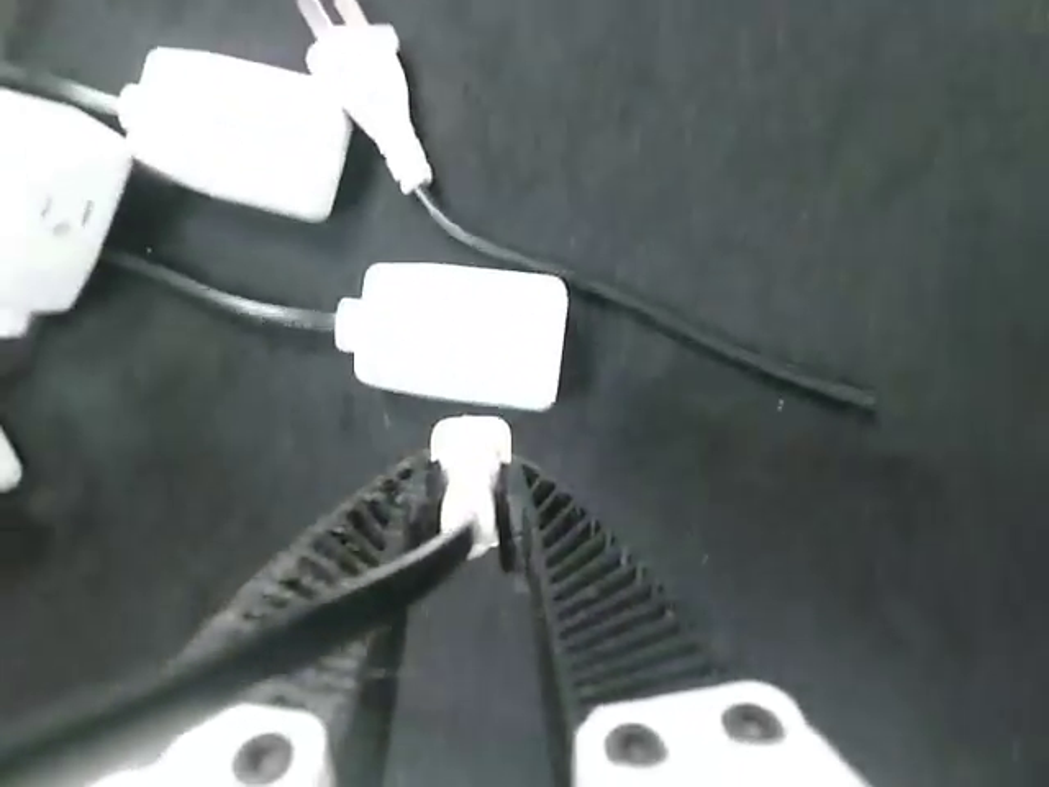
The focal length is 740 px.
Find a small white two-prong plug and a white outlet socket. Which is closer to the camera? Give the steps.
Small white two-prong plug: pixel (471, 469), depth ~ 13.1 cm
White outlet socket: pixel (58, 205), depth ~ 17.8 cm
Compare the depths: 13.1 < 17.8
Closer to the camera: small white two-prong plug
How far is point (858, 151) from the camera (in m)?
0.20
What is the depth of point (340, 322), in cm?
18.9
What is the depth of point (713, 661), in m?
0.09
